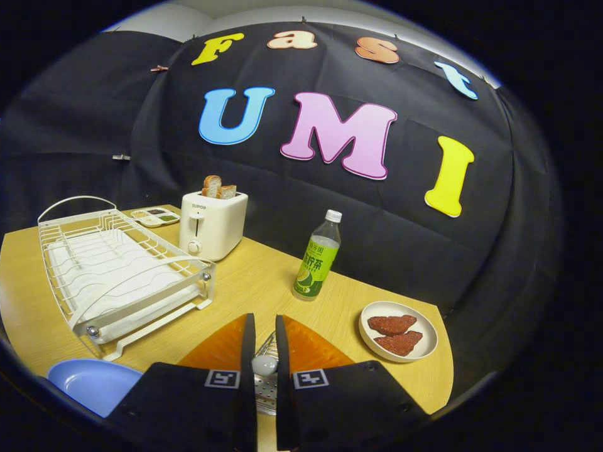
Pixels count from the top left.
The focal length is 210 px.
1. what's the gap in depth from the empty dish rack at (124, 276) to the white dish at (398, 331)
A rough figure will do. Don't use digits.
Six centimetres.
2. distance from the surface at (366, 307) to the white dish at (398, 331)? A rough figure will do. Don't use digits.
Nine centimetres.
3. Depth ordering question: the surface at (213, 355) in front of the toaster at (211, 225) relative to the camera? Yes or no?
Yes.
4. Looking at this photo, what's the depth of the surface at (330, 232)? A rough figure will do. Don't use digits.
Thirty-seven centimetres.
